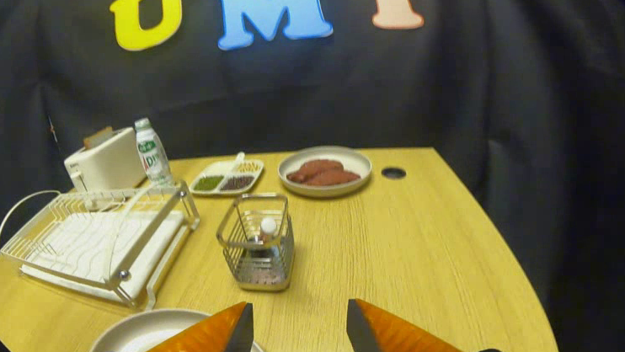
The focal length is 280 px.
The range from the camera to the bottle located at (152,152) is 21.1 in.
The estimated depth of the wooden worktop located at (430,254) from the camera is 13.2 in.
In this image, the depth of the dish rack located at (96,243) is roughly 15.0 in.
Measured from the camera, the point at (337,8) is 24.9 in away.
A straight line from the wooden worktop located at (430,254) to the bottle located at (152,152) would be 22.8 in long.
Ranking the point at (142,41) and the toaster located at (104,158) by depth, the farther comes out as the point at (142,41).
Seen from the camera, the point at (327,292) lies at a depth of 11.7 in.
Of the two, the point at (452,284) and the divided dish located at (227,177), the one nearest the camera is the point at (452,284).
